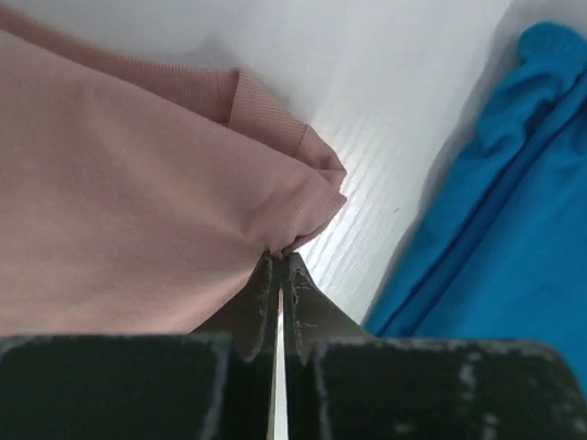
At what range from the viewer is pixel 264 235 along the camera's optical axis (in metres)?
0.149

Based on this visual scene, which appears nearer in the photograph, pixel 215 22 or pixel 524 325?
pixel 215 22

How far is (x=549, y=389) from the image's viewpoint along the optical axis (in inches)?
1.23

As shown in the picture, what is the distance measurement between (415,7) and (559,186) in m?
0.084

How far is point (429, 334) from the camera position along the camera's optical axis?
179 millimetres

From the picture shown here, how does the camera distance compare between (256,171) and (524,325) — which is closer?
(256,171)

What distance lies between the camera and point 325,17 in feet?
0.437

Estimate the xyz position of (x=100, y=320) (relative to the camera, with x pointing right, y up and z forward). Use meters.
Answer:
(-0.073, -0.038, 0.158)

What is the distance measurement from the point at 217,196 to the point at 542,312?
15.2cm

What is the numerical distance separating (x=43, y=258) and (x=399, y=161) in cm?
13.6

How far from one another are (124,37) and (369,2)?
7.8 centimetres

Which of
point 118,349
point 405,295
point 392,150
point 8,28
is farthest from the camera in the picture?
point 405,295

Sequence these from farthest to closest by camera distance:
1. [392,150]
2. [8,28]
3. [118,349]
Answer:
1. [392,150]
2. [8,28]
3. [118,349]

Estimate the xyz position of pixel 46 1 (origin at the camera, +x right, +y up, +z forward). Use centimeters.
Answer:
(-7.3, 6.4, 11.9)

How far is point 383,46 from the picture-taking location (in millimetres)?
141

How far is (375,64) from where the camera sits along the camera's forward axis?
14.3 centimetres

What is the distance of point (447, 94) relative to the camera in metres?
0.152

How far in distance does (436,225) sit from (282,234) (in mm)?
65

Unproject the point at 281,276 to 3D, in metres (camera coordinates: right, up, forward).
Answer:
(-0.004, -0.016, 0.119)

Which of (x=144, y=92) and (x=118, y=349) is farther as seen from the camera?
(x=144, y=92)

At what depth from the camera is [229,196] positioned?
143 millimetres

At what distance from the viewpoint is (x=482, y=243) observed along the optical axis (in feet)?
0.545

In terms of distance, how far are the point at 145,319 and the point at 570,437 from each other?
0.151m
